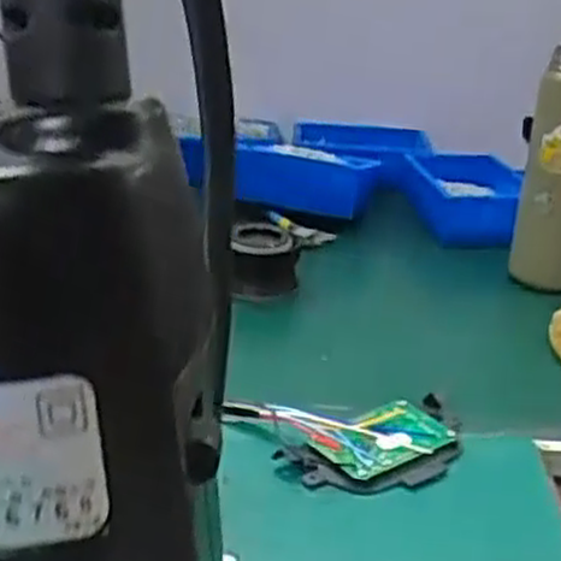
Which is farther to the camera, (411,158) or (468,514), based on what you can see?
(411,158)

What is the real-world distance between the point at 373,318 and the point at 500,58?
716 mm

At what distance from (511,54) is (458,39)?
85 mm

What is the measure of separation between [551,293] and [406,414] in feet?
0.980

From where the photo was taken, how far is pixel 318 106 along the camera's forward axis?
60.25 inches

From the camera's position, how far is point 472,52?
4.413 feet

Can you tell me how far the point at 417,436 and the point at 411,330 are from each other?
27.7 cm

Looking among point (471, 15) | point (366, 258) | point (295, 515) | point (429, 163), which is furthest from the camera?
point (471, 15)

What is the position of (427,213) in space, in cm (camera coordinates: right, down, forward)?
(14.5, -6.3, 92.8)

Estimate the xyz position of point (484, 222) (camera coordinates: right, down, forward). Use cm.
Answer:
(19.0, -5.2, 87.7)

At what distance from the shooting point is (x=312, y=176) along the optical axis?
0.919 m

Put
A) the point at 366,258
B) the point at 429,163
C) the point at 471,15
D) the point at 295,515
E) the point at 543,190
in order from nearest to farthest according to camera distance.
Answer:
the point at 295,515, the point at 543,190, the point at 366,258, the point at 429,163, the point at 471,15

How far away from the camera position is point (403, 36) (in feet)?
4.379

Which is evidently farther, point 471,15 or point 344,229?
point 471,15

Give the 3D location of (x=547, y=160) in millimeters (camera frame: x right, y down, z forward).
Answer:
(212, -92, 757)

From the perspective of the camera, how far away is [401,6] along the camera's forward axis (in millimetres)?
1258

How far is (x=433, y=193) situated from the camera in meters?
0.935

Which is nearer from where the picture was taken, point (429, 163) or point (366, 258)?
point (366, 258)

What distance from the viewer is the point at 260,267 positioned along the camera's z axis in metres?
0.767

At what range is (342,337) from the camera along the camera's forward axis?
0.768 m

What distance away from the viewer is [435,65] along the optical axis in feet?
4.627

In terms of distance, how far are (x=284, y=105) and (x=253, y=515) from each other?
3.828 feet

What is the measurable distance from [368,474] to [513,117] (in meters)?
1.122
